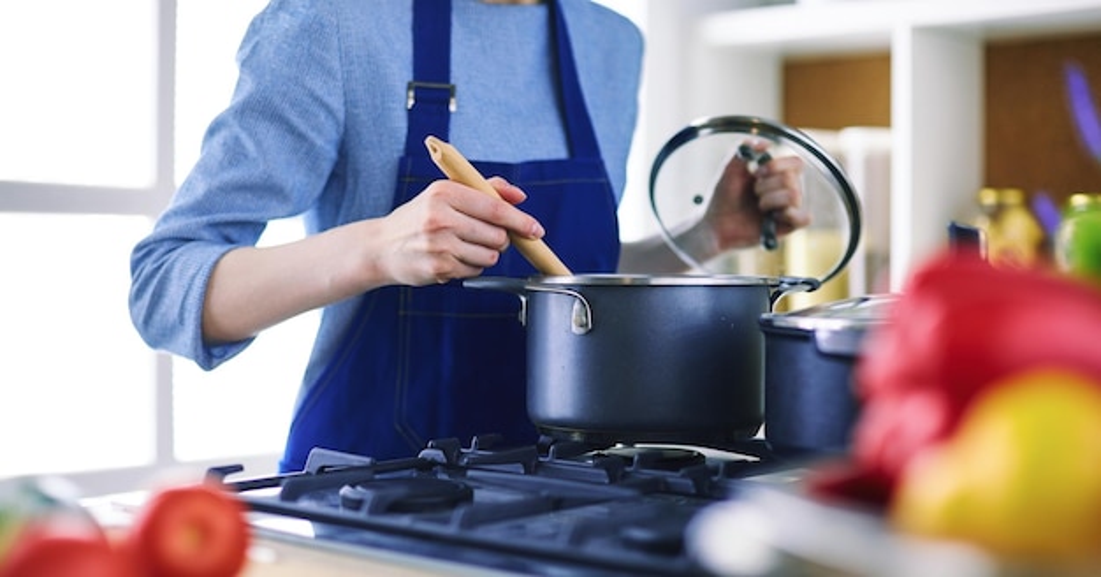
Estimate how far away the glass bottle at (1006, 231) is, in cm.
336.5
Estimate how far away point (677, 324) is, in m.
1.708
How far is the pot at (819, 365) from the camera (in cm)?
152.0
